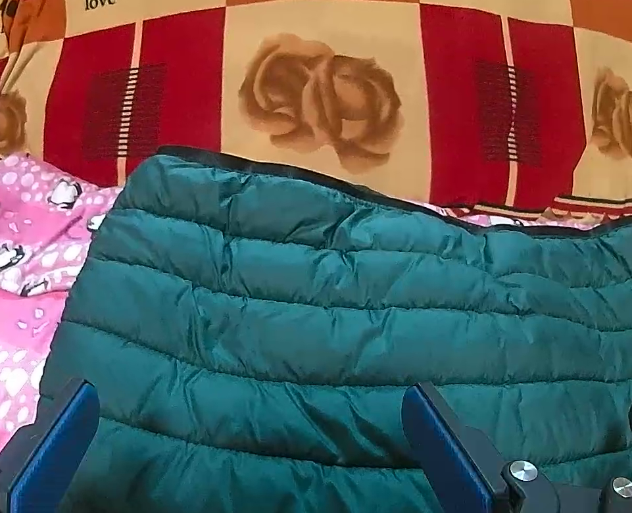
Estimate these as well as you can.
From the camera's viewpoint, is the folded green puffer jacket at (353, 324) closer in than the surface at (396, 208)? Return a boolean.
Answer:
true
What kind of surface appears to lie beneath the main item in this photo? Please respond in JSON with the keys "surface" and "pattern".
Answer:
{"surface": "pink fabric, such as a bedsheet", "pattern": "white spots and black-and-white figures"}
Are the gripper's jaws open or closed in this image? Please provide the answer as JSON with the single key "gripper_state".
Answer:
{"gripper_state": "open"}
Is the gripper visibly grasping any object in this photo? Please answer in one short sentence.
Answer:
No object is visibly grasped between the gripper's fingers.
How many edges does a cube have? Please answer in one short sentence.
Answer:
A cube has twelve edges.
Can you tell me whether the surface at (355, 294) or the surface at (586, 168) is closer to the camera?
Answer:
the surface at (355, 294)
